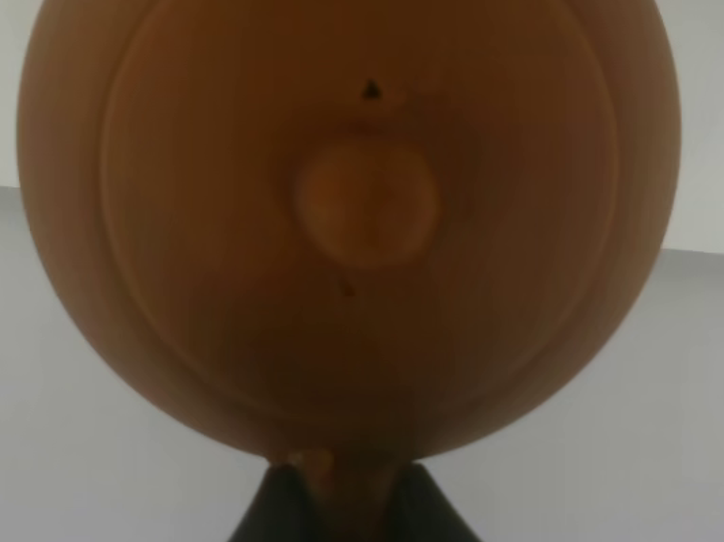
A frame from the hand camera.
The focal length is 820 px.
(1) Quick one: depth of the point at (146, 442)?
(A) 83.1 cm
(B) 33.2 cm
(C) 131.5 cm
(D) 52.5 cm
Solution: (B)
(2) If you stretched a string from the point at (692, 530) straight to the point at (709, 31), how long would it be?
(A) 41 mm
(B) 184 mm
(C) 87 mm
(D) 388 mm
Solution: (B)
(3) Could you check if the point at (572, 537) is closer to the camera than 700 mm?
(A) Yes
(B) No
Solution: (A)
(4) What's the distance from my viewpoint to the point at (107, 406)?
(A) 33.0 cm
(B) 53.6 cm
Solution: (A)
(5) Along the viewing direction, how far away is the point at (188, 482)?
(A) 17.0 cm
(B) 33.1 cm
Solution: (B)
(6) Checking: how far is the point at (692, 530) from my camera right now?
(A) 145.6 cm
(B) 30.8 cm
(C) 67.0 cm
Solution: (B)
